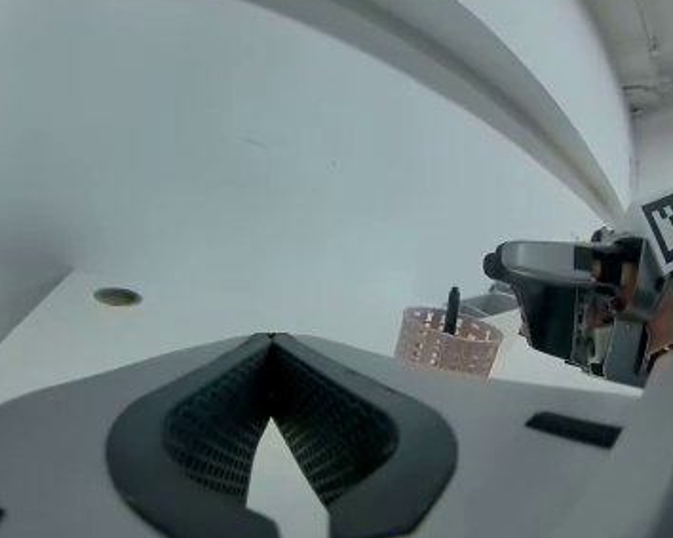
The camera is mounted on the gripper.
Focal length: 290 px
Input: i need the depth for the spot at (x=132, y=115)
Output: Estimated at 0.346 m.
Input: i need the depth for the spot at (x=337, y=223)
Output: Estimated at 0.630 m.
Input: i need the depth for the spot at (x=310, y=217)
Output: Estimated at 0.589 m.
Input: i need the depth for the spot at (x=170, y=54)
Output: Estimated at 0.346 m.
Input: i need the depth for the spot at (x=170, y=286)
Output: Estimated at 0.461 m.
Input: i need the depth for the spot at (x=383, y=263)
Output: Estimated at 0.737 m.
